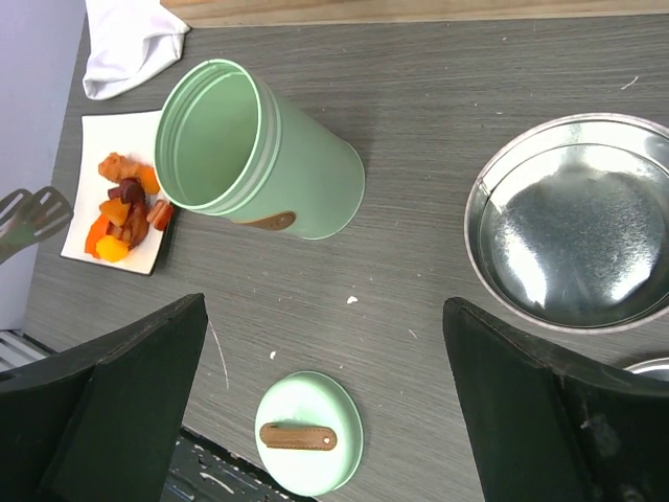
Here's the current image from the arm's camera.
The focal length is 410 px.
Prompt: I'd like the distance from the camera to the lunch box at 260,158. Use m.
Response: That's 0.264 metres.

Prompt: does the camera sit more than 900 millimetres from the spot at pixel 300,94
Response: nope

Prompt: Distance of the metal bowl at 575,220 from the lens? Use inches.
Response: I'd say 11.7 inches.

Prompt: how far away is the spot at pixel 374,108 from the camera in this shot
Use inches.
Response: Approximately 15.5 inches.

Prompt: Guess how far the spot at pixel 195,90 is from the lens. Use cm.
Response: Approximately 31.0 centimetres.

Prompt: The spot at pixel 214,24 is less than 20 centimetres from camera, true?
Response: nope

